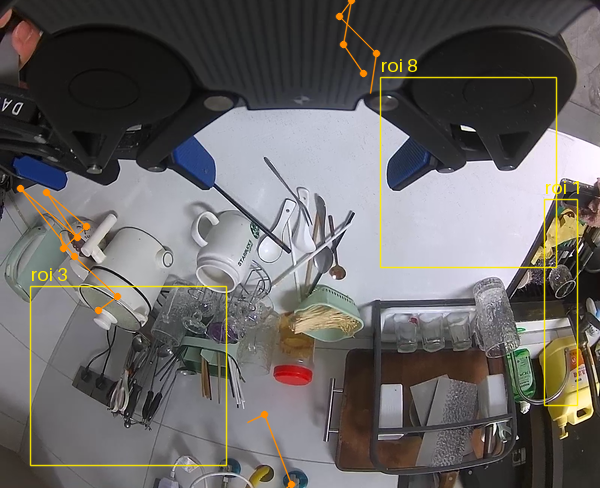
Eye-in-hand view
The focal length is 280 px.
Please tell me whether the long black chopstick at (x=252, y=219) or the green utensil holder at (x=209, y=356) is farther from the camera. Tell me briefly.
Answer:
The green utensil holder, by depth.
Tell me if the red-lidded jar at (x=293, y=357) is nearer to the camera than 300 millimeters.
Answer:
no
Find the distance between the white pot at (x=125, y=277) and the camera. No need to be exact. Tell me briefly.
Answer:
Around 479 millimeters.
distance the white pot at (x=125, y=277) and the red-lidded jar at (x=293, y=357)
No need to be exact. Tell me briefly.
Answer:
approx 407 millimeters
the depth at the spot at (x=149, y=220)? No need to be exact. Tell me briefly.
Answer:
The depth is 539 millimeters.
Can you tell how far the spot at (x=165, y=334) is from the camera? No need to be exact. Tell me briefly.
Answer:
Close to 627 millimeters.
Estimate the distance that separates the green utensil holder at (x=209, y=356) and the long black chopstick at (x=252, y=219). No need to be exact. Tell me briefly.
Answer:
My estimate is 391 millimeters.
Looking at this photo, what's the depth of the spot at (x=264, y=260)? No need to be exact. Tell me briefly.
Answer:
Estimated at 570 millimeters.
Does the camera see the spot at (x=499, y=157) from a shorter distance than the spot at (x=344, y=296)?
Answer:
yes
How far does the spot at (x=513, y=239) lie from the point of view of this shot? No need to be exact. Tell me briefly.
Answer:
Maybe 425 millimeters.
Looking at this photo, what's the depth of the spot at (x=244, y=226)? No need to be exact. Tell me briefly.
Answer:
The depth is 472 millimeters.
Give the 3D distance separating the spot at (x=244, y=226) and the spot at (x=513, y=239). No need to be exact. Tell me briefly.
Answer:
They're about 504 millimeters apart.
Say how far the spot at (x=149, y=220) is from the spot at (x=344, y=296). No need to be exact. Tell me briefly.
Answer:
Looks like 455 millimeters.
